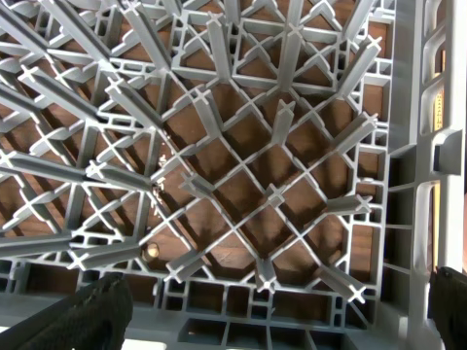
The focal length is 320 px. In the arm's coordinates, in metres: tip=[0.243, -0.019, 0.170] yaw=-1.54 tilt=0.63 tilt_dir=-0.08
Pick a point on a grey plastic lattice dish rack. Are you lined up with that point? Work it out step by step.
Grey plastic lattice dish rack: pixel (50, 47)
Spot straight below the gripper: (257, 249)
Offset right in the picture ≈ -0.181 m
Offset up in the picture ≈ 0.168 m
Picture right, in the arm's axes = (cos(yaw), sin(yaw)) = (cos(-1.54), sin(-1.54)) = (0.031, -1.000)
Picture up, in the arm's axes = (-sin(yaw), cos(yaw)) = (1.000, 0.031)
Move = offset right * picture right + offset up * picture up = -0.181 * (0.031, -1.000) + 0.168 * (1.000, 0.031) = (0.162, 0.186) m
New position = tip + move = (0.243, -0.019) + (0.162, 0.186) = (0.405, 0.167) m
Length of the move = sqrt(0.162^2 + 0.186^2) = 0.247 m
Lined up (within 0.02 m)? 0.247 >= 0.02, so no
